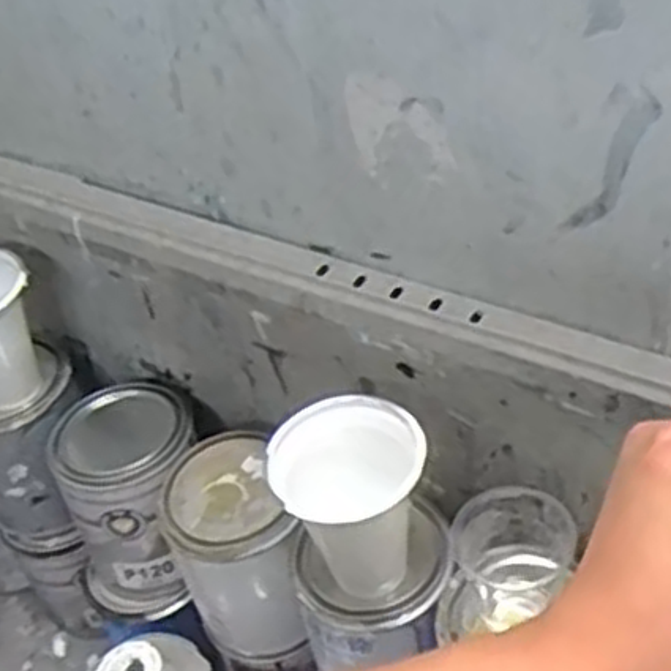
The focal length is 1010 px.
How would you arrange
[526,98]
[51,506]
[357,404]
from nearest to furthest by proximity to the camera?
[526,98] < [357,404] < [51,506]

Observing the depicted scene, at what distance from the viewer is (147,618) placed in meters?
0.83

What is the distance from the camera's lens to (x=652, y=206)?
0.45 metres

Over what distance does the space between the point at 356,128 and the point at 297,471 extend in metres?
0.21

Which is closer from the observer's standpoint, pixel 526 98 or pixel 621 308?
pixel 526 98

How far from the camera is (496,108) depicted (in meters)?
0.46

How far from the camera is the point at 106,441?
31.08 inches

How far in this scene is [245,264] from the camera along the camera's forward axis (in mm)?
602

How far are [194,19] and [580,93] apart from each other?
0.741 feet

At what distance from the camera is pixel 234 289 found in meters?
0.62

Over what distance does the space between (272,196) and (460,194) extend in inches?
5.56

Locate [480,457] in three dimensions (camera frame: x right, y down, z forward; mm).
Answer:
(93, 77, 645)

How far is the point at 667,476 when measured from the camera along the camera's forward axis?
317 millimetres

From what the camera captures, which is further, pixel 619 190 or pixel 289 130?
pixel 289 130

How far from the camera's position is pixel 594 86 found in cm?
42.4

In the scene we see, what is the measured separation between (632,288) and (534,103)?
10.6cm

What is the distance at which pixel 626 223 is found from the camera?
46.4 centimetres

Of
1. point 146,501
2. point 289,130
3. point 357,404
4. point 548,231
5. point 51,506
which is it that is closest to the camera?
point 548,231

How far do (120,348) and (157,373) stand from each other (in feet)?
0.13

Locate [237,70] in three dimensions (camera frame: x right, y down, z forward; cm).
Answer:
(-5.4, -14.8, 55.9)

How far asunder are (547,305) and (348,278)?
12.2 cm

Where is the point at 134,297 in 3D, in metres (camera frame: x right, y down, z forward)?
(-0.153, -0.030, 0.787)
